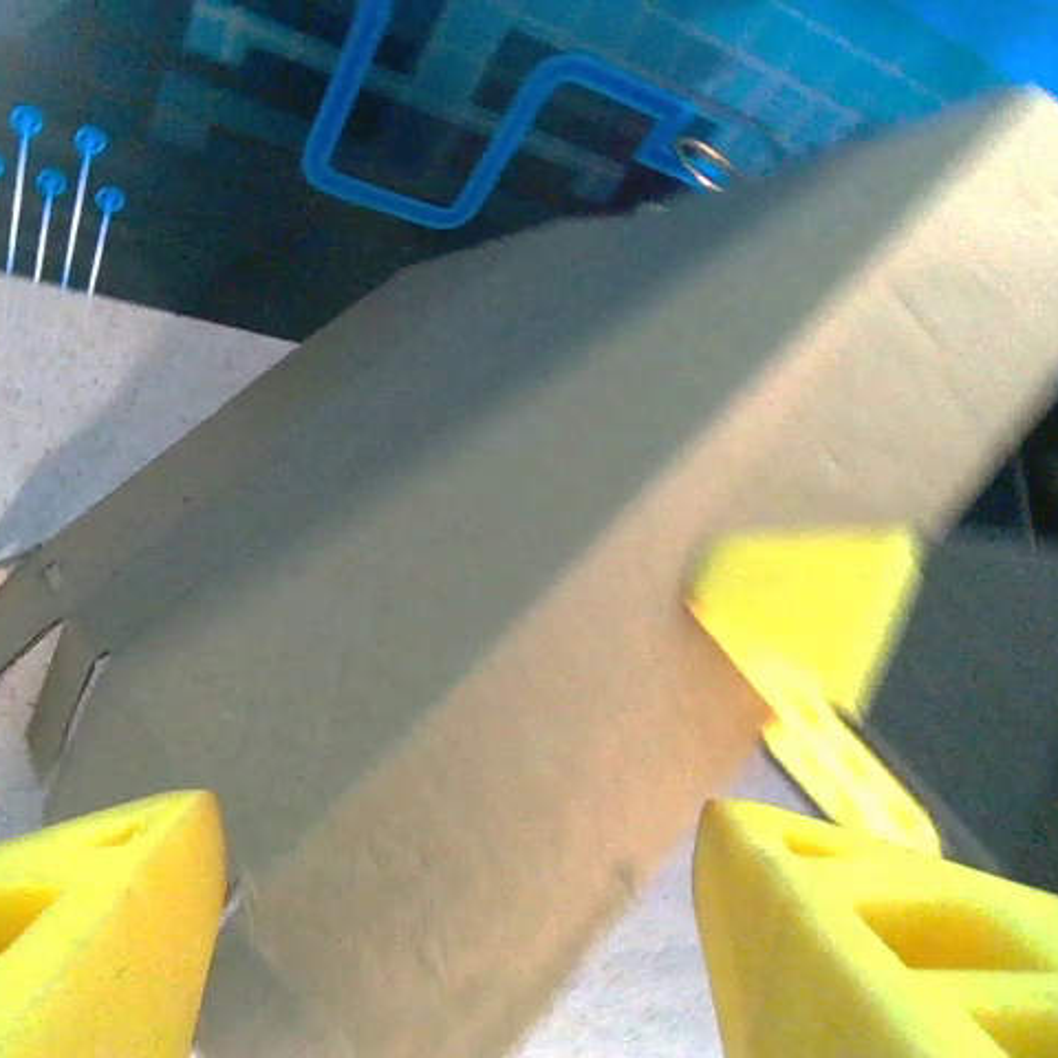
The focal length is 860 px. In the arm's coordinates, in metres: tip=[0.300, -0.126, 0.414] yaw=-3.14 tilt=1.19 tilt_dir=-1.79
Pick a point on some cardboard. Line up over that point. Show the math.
Cardboard: at (382, 611)
Where the gripper would land: (264, 957)
Error right in the image ≈ 0.015 m
Error up in the image ≈ 0.070 m
Image right, in the arm's axes = (cos(yaw), sin(yaw)) = (cos(-3.14), sin(-3.14)) = (-1.000, -0.002)
Image up, in the arm's axes = (-sin(yaw), cos(yaw)) = (0.002, -1.000)
Move = error right × image right + error up × image up = 0.015 × (-1.000, -0.002) + 0.070 × (0.002, -1.000) = (-0.015, -0.070) m
Goal = tip + move = (0.300, -0.126) + (-0.015, -0.070) = (0.285, -0.196) m
Distance to move = √((-0.015)² + (-0.070)²) = 0.072 m
Lined up to begin with (within 0.02 m)? 0.072 ≥ 0.02, so no
